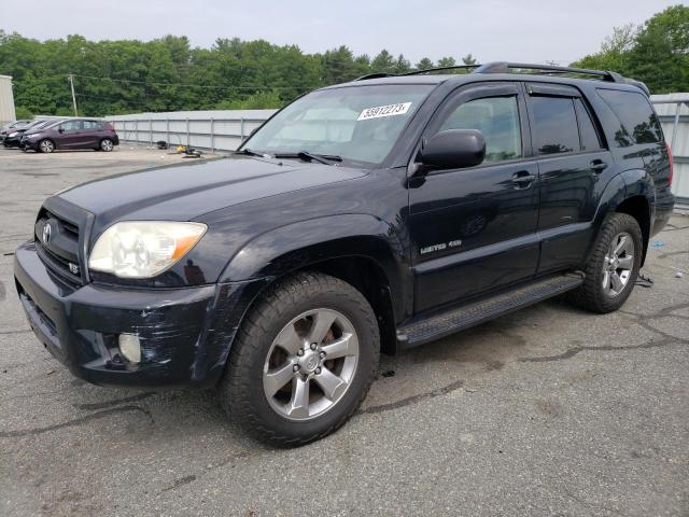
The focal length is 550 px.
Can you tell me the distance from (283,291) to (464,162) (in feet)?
3.64

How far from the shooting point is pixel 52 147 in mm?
24266

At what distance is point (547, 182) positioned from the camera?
3.50 m

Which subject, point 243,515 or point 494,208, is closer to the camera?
point 243,515

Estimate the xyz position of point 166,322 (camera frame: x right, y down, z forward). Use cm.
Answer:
(-69, 25, 212)

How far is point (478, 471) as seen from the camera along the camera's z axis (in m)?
2.39

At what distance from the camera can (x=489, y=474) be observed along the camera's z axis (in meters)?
2.37

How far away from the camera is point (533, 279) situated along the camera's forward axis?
12.1 ft

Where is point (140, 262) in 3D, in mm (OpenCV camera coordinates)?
(-820, 15, 2195)

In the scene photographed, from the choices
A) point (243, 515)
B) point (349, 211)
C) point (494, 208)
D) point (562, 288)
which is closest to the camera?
point (243, 515)

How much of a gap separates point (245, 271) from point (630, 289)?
11.8ft

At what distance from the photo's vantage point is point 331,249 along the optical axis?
2.46 meters

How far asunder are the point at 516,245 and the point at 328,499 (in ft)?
6.27

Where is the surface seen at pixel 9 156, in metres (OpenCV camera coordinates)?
(-13.64, -4.14, 22.22)

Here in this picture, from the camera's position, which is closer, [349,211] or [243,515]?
[243,515]

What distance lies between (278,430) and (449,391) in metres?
1.10

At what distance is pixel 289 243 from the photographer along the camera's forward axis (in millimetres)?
2314

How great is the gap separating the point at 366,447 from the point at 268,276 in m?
0.96

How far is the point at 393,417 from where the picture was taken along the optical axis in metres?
2.82

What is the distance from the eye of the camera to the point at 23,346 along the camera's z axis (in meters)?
3.65

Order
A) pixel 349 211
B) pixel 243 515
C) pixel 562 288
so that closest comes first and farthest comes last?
pixel 243 515
pixel 349 211
pixel 562 288

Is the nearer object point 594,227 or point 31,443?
point 31,443

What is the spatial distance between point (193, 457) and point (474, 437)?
1.33m
